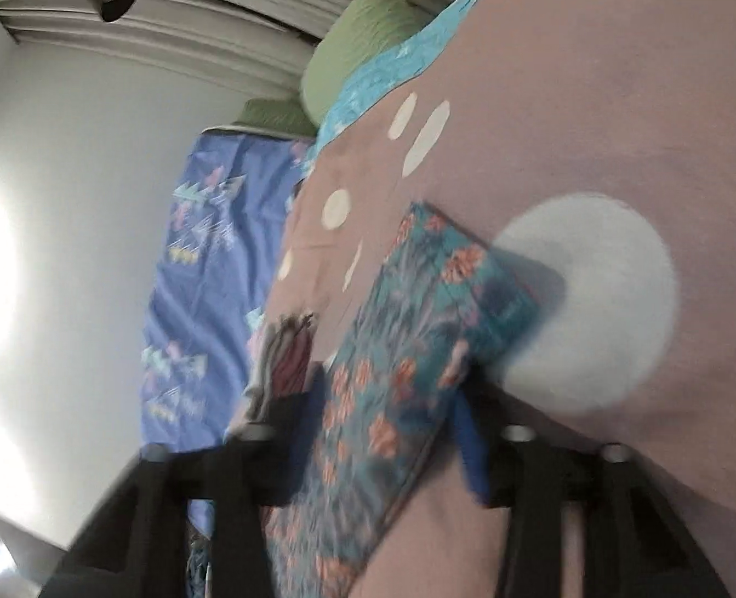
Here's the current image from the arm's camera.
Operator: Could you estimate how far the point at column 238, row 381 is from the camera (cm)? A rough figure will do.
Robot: Somewhere near 101 centimeters.
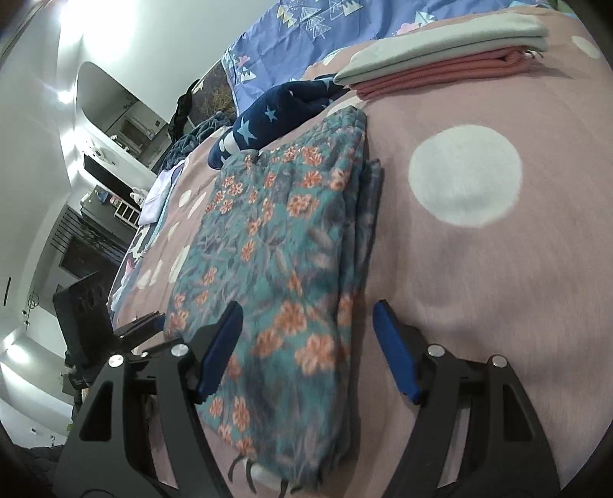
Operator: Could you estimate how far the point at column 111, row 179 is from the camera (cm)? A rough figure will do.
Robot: Somewhere near 290 centimeters.
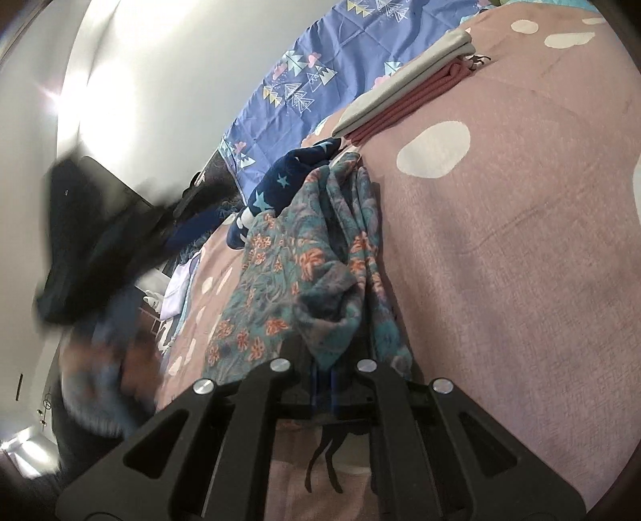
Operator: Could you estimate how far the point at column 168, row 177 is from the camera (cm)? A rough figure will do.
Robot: Somewhere near 158 centimeters.
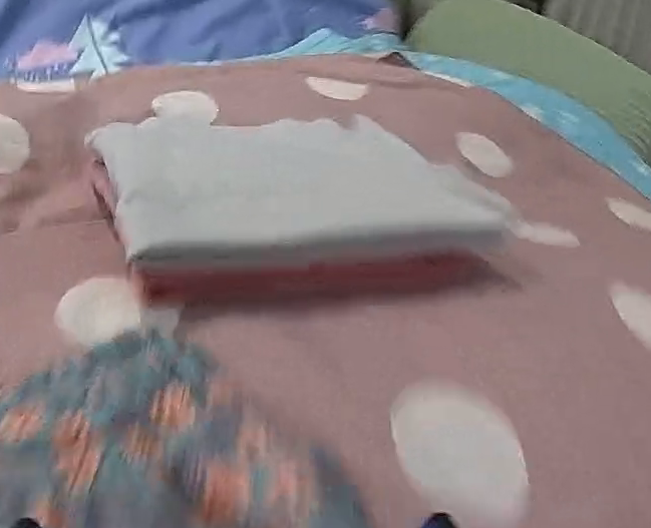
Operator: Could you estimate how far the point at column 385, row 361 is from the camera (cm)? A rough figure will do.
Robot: Somewhere near 30 centimeters.
